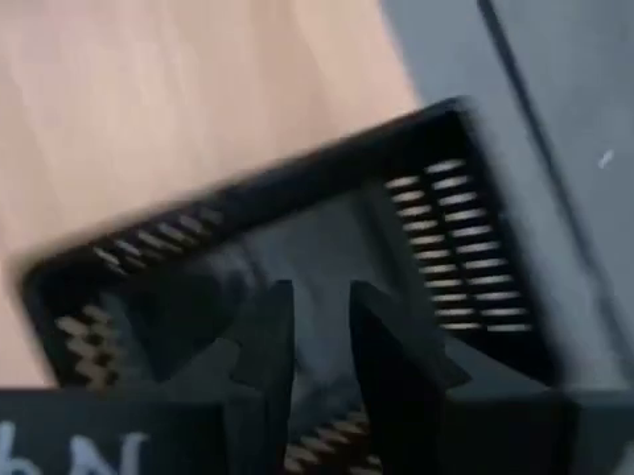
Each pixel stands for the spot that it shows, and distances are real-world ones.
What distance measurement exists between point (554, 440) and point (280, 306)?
0.055 m

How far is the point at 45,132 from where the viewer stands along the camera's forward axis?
0.281 m

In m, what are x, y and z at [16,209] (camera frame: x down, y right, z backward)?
(-0.019, -0.202, -0.269)

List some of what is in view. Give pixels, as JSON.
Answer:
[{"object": "black basket", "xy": [248, 276]}]

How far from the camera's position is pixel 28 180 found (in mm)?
274

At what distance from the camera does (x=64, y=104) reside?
0.288 m

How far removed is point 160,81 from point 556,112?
1478 millimetres

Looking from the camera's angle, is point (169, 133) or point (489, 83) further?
point (489, 83)

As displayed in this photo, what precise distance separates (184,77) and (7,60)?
12.1 cm

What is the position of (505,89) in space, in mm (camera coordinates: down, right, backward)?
(-461, 579, -1385)

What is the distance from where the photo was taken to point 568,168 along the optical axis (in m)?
1.457

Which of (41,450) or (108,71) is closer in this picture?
(41,450)

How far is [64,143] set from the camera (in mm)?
286

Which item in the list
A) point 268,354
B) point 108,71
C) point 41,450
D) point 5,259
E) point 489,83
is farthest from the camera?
point 489,83

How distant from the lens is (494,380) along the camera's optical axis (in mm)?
66

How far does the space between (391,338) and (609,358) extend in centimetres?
167.1

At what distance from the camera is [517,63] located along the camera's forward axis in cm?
141.6

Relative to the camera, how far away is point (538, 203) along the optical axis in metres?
1.392
